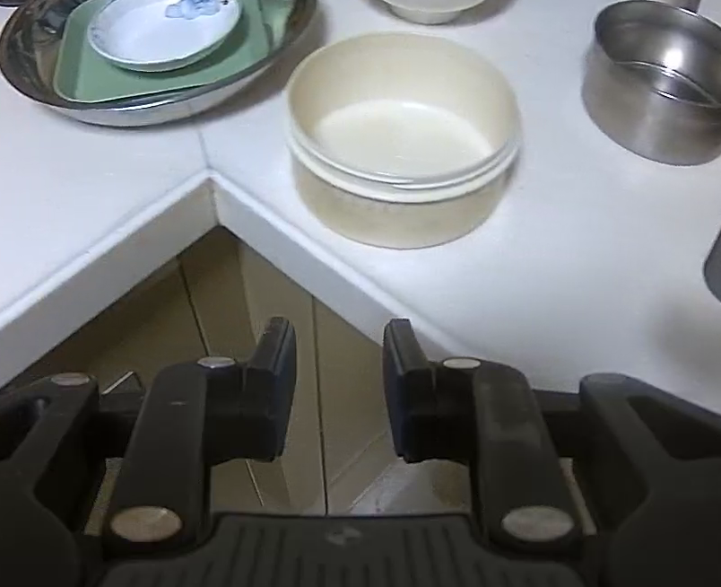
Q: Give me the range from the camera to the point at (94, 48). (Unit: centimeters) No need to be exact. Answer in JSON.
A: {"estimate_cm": 38}
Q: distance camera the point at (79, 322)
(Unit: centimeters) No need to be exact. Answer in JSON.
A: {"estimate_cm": 33}
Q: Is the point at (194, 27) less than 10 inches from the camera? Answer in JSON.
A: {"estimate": false}
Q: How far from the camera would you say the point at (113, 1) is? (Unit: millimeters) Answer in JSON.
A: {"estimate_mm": 414}
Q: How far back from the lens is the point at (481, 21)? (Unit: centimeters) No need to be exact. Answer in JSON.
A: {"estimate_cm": 45}
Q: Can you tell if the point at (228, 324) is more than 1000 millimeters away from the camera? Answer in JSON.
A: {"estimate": false}
